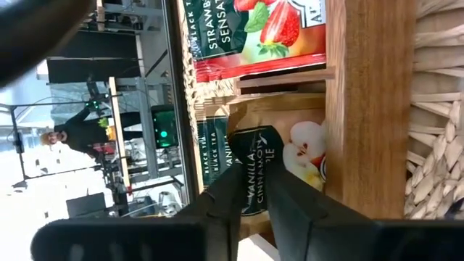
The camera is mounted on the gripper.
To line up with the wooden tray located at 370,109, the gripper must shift right.
